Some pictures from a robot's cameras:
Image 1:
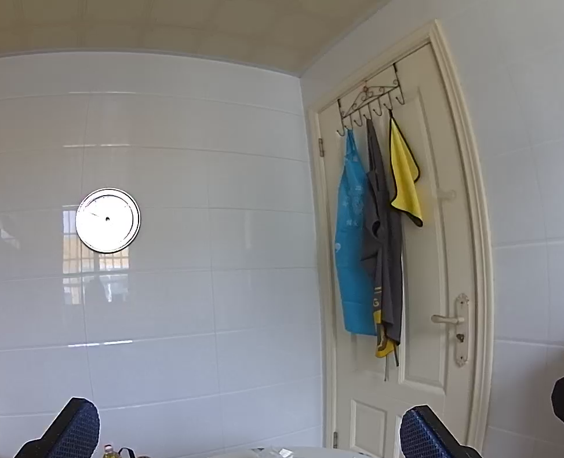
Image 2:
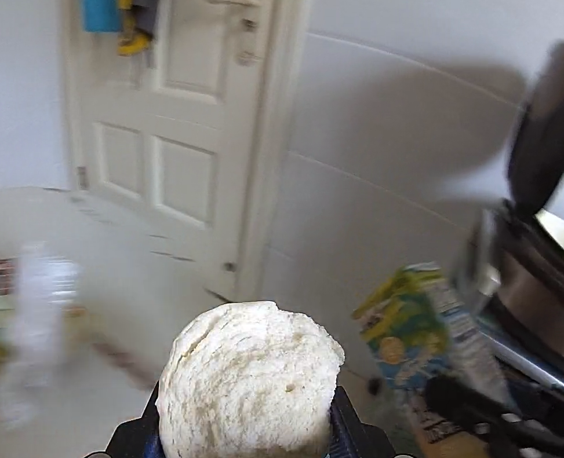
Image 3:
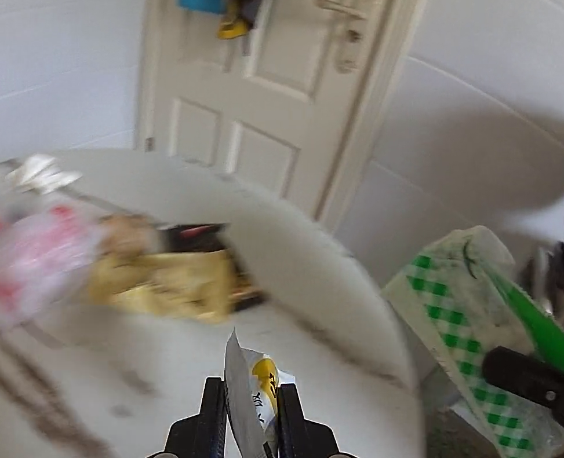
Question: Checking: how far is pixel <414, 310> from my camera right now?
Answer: ~0.22 m

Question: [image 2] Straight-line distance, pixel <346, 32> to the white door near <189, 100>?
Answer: ~0.54 m

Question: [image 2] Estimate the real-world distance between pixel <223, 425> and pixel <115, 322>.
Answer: ~0.24 m

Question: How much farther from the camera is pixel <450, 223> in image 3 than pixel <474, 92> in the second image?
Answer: 0.21 m

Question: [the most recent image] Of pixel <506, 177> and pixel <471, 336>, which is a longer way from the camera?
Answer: pixel <506, 177>

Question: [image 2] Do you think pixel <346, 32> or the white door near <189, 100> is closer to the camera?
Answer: pixel <346, 32>

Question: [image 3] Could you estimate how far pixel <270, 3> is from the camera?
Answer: ~0.95 m

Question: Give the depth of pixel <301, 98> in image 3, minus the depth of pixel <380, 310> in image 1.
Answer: -0.38 m

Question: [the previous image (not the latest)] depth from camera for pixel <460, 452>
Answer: ~0.13 m

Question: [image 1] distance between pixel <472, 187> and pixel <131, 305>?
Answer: ~1.47 m

